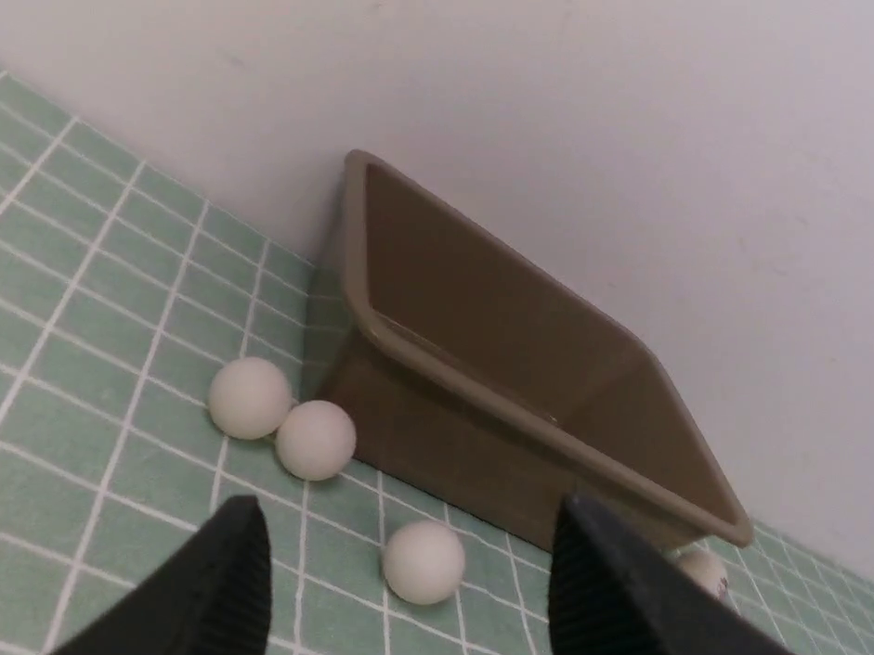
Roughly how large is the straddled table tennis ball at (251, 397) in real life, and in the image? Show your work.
True span ~ 4.0 cm
Edge pixels: (210, 414), (287, 383)
Span in pixels = sqrt((287 - 210)**2 + (414 - 383)**2) = 83 px
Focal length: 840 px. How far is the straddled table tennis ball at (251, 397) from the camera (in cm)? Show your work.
Distance from the camera = focal length * true span / span in pixels = 840 * 4.0 / 83 = 40.5 cm
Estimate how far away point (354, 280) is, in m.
0.41
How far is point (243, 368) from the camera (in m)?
0.41
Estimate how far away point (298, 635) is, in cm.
35.3
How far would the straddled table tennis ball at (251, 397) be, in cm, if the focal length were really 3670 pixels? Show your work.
Distance from the camera = focal length * true span / span in pixels = 3670 * 4.0 / 83 = 176.9 cm
